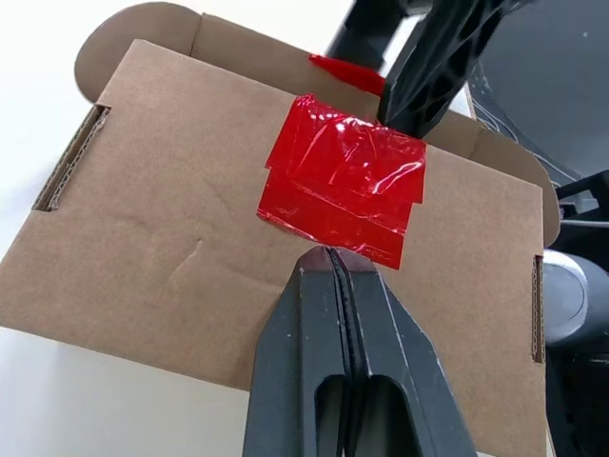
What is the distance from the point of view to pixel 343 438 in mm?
62

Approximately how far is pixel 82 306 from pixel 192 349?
2.8 cm

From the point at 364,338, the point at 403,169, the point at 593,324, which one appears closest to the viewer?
the point at 364,338

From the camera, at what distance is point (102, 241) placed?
94mm

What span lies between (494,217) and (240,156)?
83mm

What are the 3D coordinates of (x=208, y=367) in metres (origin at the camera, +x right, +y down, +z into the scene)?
(-0.022, 0.032, 0.088)

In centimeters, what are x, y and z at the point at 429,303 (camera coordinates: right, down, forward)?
(3.6, 2.1, 10.5)

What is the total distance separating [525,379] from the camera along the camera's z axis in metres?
0.103

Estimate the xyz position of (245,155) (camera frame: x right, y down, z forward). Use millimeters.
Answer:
(-18, -23, 113)

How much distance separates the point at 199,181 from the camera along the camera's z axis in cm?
10.7

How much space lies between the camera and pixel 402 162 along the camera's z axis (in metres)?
0.124

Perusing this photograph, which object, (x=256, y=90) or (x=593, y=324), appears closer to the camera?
(x=256, y=90)

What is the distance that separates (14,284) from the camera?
0.085 metres

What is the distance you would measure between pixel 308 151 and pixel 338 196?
0.018m

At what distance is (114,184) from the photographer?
101mm

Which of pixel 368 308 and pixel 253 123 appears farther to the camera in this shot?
pixel 253 123

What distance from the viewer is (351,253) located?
91 millimetres

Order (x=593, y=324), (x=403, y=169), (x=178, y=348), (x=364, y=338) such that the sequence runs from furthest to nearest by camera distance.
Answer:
(x=593, y=324)
(x=403, y=169)
(x=178, y=348)
(x=364, y=338)

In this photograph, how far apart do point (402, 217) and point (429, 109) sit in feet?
0.135

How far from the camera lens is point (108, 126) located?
0.355ft

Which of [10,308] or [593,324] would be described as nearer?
[10,308]
